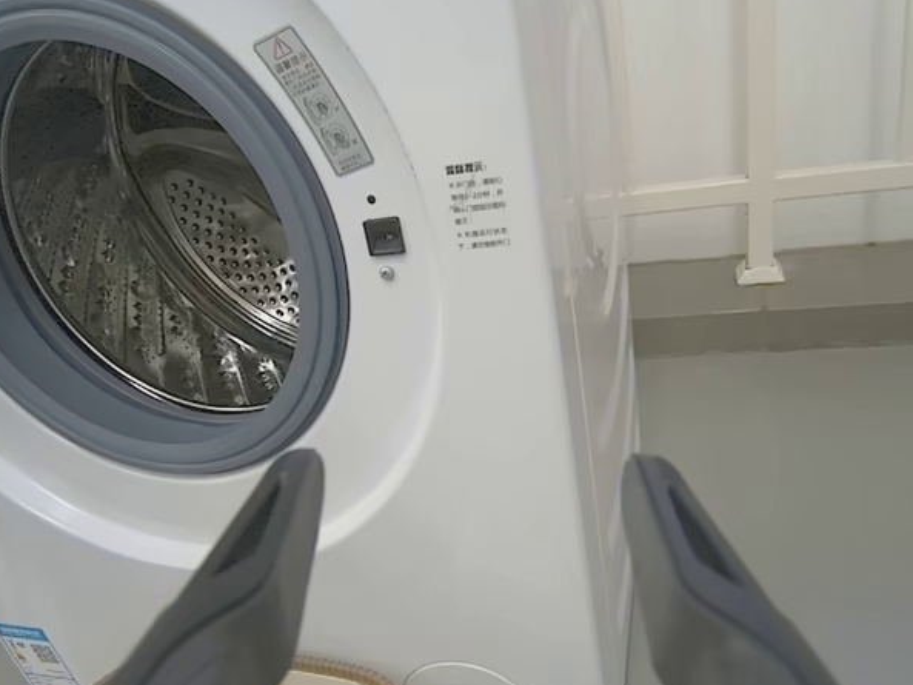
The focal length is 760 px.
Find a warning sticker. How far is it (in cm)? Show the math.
Position in the image: (282, 48)
Opposite edges: (271, 33), (359, 167)
Apparent size = √((359 − 271)² + (167 − 33)²) = 160 px
Actual size ≈ 8.0 cm
Distance = focal length × actual size ÷ apparent size = 760 × 8.0 ÷ 160 = 38.0 cm
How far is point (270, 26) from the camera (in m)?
0.383
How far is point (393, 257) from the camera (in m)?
0.427
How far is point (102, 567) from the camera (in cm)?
60.5
